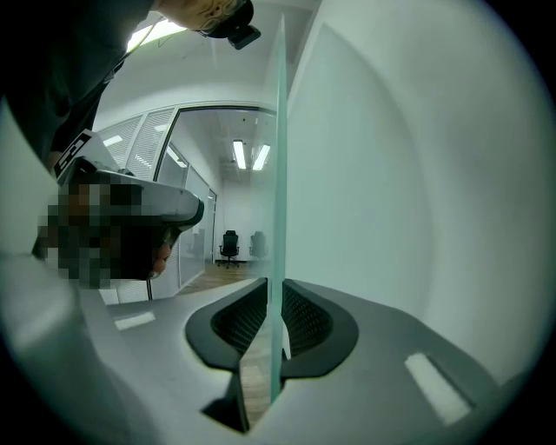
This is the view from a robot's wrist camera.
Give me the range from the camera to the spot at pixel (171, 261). Approximately 1.53m.
